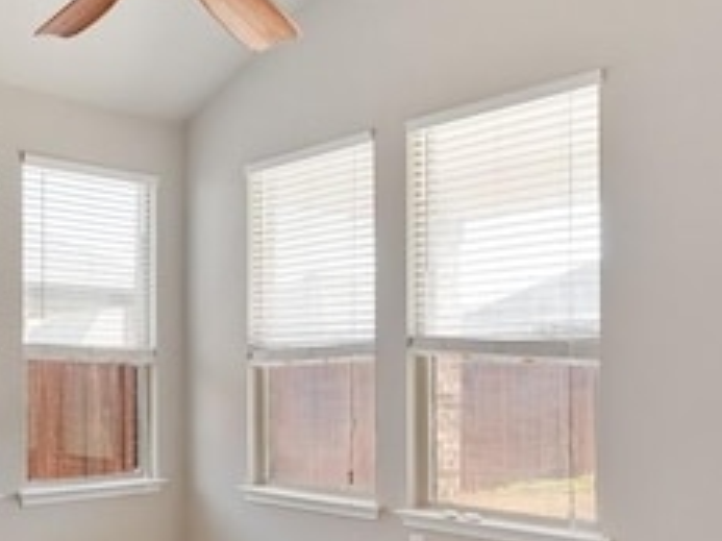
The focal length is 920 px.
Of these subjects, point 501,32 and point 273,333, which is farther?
point 273,333

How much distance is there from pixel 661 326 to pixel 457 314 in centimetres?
88

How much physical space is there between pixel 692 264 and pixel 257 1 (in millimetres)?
1839

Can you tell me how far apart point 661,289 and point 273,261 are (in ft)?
6.71

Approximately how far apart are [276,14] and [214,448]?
9.52 ft

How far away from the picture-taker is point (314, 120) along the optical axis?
4824mm

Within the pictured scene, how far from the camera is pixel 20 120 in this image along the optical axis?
4669mm

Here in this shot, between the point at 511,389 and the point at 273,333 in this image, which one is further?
the point at 273,333

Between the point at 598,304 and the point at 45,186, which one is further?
the point at 45,186

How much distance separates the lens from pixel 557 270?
12.9ft

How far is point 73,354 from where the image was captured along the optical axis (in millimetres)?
4816

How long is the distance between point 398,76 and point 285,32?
5.01ft

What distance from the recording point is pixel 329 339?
15.4ft

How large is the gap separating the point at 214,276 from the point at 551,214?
205cm

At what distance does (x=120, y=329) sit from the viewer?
5093mm

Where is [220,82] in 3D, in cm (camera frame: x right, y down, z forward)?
(-82, -103, 522)

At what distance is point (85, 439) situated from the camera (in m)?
4.92

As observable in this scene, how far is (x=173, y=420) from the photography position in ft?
17.3

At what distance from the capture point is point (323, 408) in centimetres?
478

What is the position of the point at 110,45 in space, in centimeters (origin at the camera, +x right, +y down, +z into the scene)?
(-128, -112, 462)

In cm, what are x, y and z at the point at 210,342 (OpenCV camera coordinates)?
(-88, 42, 522)
